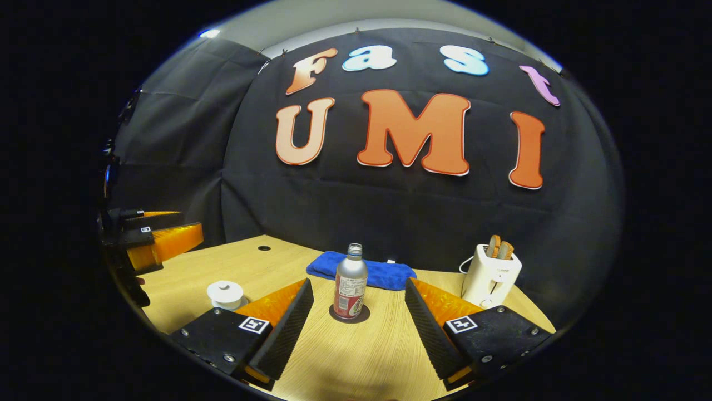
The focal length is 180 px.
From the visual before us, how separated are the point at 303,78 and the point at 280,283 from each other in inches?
37.43

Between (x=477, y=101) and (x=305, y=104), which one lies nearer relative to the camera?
(x=477, y=101)

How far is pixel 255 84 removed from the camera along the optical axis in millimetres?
712

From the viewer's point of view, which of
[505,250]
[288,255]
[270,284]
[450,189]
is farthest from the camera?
[288,255]

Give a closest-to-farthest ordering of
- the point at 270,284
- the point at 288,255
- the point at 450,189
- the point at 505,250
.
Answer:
the point at 505,250, the point at 270,284, the point at 450,189, the point at 288,255

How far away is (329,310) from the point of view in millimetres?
340

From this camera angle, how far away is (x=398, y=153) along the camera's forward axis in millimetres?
525

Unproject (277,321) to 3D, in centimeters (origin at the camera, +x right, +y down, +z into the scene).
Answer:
(-4.8, 7.7, 7.6)

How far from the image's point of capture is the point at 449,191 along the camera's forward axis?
1.630ft

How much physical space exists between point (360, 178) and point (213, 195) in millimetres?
747

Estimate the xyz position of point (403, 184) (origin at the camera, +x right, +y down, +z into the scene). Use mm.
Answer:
(140, -74, 543)

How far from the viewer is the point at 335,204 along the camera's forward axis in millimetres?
634

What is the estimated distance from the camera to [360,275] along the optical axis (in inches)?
11.66

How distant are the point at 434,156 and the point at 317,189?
0.425m

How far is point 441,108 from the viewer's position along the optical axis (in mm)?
452

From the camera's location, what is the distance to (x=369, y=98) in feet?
1.739

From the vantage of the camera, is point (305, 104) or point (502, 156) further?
point (305, 104)

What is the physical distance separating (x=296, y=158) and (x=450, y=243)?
667mm

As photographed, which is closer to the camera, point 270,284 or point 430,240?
point 270,284

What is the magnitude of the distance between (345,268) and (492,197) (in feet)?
1.601

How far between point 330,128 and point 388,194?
34.2 centimetres

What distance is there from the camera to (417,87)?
1.563ft

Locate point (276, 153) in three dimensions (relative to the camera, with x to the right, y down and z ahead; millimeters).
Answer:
(-353, -251, 684)
